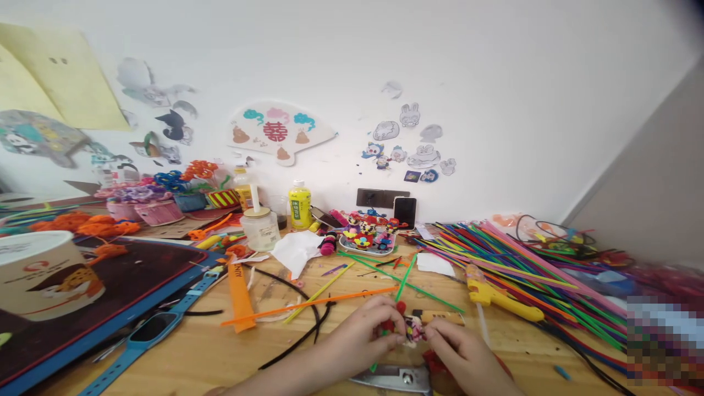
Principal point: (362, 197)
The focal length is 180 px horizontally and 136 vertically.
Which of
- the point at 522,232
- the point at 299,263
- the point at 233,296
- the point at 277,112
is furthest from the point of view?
the point at 522,232

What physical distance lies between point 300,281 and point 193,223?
385 millimetres

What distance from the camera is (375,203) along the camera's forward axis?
586 millimetres

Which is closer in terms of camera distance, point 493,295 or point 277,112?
point 493,295

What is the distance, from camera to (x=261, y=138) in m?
0.511

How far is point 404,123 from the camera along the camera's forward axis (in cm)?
46.9

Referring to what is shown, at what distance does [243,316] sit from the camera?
0.274 meters

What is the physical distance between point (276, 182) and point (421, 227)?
0.524 m

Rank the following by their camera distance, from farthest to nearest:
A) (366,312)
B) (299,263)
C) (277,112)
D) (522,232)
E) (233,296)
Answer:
(522,232) > (277,112) > (299,263) > (233,296) > (366,312)

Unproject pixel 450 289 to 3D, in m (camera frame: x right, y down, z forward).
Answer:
(0.182, 0.253, 0.363)

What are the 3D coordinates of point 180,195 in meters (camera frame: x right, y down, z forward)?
(-0.584, -0.008, 0.565)

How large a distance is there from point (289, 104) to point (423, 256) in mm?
629

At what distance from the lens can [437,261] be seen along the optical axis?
431 mm

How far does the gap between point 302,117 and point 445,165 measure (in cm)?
44.4

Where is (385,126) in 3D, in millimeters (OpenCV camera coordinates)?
(64, -255, 478)

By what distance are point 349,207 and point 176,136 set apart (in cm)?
59.5

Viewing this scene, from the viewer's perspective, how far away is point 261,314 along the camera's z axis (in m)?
0.289

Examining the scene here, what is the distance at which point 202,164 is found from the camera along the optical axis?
530 mm

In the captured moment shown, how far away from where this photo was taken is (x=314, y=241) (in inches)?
18.89

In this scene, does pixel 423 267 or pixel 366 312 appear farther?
pixel 423 267

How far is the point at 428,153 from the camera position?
19.98 inches

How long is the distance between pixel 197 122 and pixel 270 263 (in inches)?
22.16

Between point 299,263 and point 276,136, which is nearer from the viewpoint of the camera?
point 299,263
